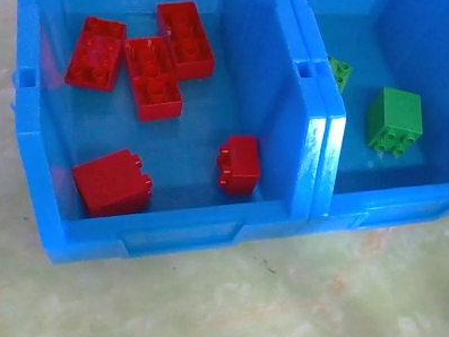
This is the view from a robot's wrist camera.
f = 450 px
Swinging the camera to the left, is the short green lego located at (396, 111) lost from view later or earlier than the middle of the current shot?
Answer: earlier
Relative to the short green lego located at (396, 111), is the camera's pointing error a rightward one?
Answer: no
